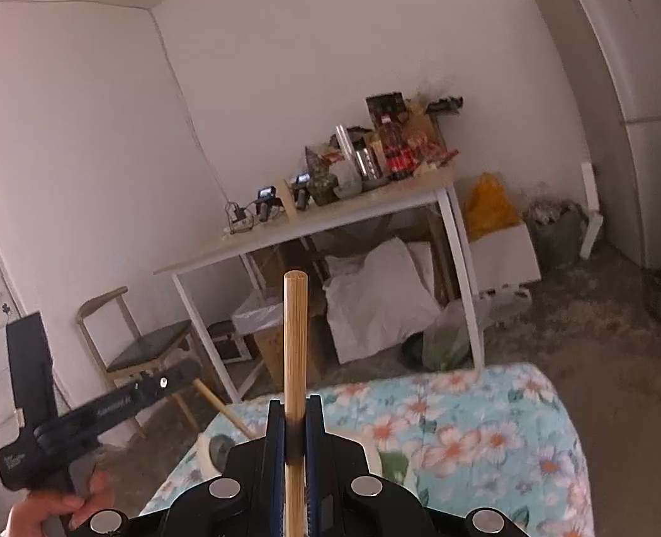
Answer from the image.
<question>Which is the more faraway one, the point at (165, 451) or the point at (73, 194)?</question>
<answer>point at (73, 194)</answer>
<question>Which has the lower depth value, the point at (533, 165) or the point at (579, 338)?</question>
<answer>point at (579, 338)</answer>
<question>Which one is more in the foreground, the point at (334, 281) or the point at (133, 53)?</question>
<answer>point at (334, 281)</answer>
